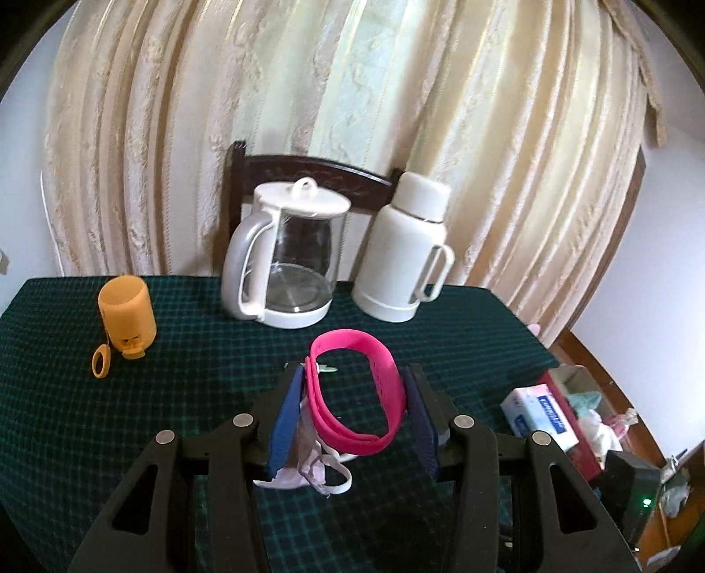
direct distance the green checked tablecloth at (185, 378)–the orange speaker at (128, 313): 0.102 m
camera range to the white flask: 0.405 m
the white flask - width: 0.142 m
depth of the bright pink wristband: 0.328 m
